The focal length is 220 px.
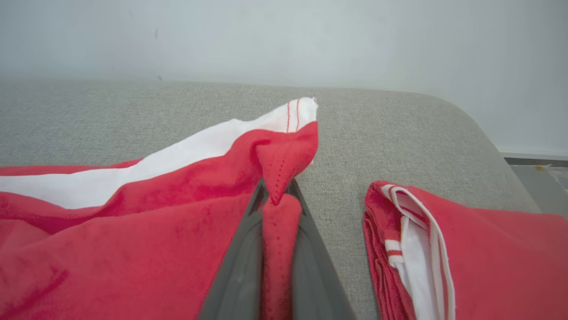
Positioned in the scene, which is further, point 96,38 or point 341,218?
point 96,38

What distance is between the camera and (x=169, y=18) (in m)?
0.364

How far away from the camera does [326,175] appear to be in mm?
203

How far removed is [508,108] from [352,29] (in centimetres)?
46.3

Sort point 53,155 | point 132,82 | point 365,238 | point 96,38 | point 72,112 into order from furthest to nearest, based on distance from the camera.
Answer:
1. point 96,38
2. point 132,82
3. point 72,112
4. point 53,155
5. point 365,238

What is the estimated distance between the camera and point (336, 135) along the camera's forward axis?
0.238 meters

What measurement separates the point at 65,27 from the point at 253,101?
0.408 metres

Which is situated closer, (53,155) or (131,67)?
(53,155)

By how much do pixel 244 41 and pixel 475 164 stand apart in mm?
404

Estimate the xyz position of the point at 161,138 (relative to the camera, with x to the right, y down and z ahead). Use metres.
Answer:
(-0.126, -0.039, 0.220)

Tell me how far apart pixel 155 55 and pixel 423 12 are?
1.619 feet

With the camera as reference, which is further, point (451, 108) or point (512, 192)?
point (451, 108)

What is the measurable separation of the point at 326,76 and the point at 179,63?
0.298 m

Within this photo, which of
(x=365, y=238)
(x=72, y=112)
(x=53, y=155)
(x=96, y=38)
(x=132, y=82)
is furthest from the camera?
(x=96, y=38)

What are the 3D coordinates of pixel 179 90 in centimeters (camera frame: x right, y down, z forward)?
(-13.8, -11.2, 28.1)

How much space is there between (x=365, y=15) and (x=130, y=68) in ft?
1.510

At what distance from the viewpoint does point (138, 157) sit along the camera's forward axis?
20.3cm

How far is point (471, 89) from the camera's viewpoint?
1.570 feet

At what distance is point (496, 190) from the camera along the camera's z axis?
21.4 centimetres

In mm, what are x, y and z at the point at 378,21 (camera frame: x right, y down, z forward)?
(164, -272, 375)

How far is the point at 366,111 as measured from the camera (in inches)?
10.78

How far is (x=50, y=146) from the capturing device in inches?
8.24

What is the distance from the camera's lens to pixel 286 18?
0.370 metres
